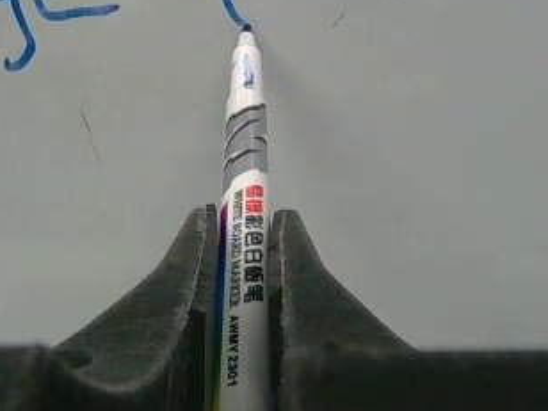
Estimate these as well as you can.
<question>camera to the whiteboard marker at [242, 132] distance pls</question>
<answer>About 6.1 inches.</answer>
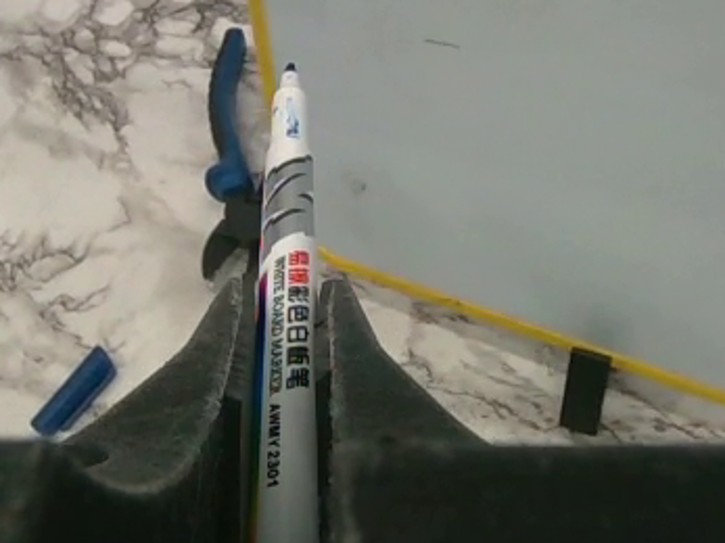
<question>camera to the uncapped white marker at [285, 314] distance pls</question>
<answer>About 5.2 inches.</answer>
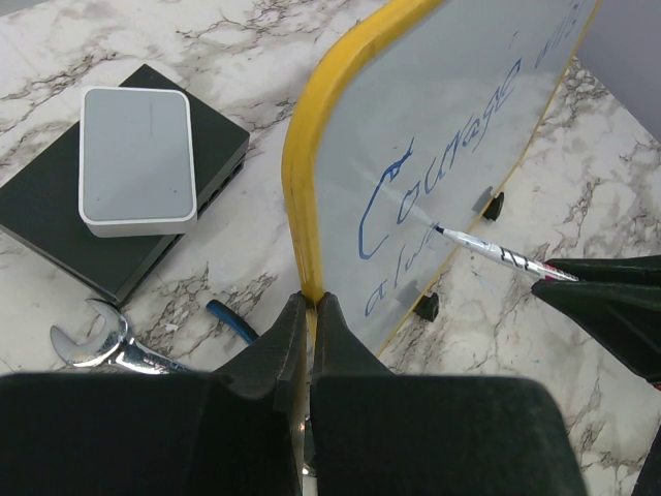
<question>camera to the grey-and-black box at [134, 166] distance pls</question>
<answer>About 10.5 inches.</answer>
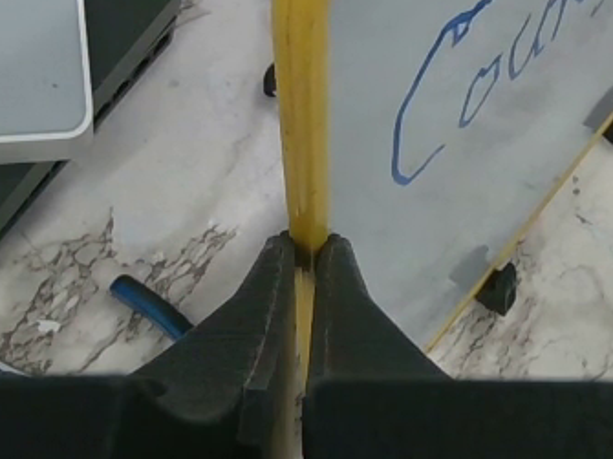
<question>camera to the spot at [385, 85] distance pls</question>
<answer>About 5.0 inches.</answer>
